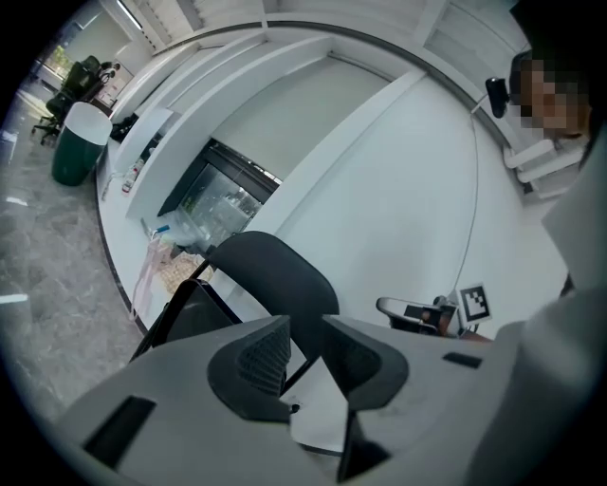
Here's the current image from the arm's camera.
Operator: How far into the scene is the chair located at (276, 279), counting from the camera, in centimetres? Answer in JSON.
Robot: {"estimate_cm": 40.2}
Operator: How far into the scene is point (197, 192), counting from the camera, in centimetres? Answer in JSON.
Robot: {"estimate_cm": 90.6}
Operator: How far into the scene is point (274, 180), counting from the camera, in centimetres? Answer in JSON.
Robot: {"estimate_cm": 73.3}
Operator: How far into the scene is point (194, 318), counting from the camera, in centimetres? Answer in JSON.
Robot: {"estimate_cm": 36.9}
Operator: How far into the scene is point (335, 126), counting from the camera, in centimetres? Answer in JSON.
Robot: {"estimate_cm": 65.6}
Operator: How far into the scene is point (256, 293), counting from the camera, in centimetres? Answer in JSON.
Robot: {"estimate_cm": 39.1}
